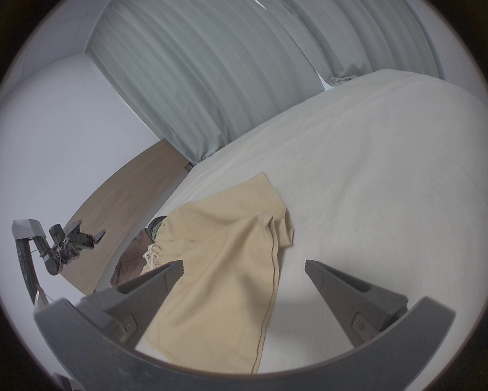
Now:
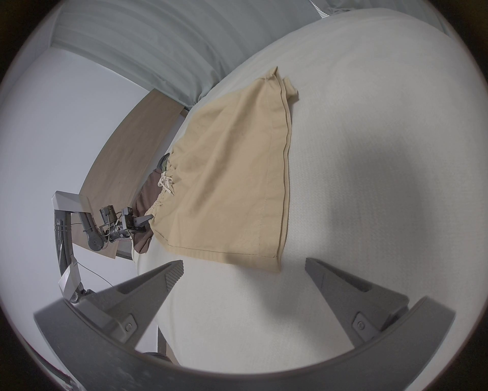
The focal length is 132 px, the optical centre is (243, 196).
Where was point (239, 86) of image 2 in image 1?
[239, 171]
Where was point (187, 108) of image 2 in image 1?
[192, 164]
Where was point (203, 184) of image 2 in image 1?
[184, 309]
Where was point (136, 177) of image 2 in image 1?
[127, 223]
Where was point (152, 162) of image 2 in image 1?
[146, 213]
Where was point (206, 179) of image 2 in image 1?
[187, 306]
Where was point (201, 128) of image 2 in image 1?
[193, 220]
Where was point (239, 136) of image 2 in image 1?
[223, 278]
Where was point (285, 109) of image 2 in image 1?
[274, 266]
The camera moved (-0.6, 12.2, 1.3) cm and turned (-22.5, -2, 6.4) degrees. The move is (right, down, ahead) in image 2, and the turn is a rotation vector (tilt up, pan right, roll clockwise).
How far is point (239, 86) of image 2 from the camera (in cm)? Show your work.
In image 1: (239, 171)
Lens distortion: too large to triangulate
Depth ≈ 36.9 cm
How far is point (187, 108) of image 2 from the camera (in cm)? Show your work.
In image 1: (192, 164)
Lens distortion: too large to triangulate
Depth ≈ 118.4 cm
